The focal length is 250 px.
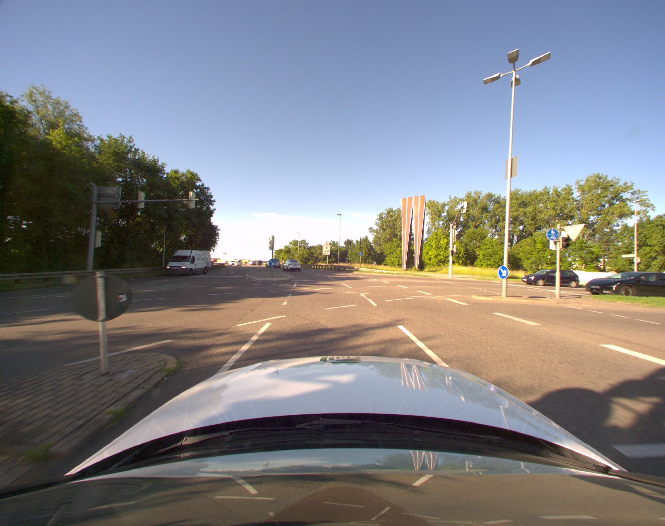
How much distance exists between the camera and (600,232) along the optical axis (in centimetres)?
6326

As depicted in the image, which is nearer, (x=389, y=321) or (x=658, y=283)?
(x=389, y=321)

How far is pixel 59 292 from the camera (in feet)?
38.0

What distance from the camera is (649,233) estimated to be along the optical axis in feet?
151

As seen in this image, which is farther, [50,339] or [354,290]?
[354,290]

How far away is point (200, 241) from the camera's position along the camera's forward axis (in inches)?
1512

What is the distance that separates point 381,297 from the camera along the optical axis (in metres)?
11.2

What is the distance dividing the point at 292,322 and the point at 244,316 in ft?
4.96

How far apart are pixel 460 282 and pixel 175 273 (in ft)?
85.2

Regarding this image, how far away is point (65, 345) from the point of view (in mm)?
4405

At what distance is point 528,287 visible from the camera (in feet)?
62.4

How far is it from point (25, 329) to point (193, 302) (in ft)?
13.1

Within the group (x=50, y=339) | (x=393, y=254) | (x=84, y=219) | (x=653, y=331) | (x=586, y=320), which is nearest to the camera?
(x=50, y=339)

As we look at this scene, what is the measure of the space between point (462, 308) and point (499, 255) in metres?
63.5

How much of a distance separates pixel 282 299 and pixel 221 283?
7796 millimetres

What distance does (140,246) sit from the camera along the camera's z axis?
1074 inches

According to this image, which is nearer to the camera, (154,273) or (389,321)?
(389,321)

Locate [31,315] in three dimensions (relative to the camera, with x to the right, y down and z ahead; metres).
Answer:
(-8.21, 1.42, 6.68)

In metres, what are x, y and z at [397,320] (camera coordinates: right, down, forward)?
(1.63, 1.57, 6.69)

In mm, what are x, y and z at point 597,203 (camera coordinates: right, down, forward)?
(63927, -14156, 61100)

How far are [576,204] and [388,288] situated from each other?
73552mm

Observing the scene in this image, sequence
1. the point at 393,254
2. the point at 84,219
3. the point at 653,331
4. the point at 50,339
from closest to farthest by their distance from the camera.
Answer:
the point at 50,339 < the point at 653,331 < the point at 84,219 < the point at 393,254

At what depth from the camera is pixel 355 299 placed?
10.5m
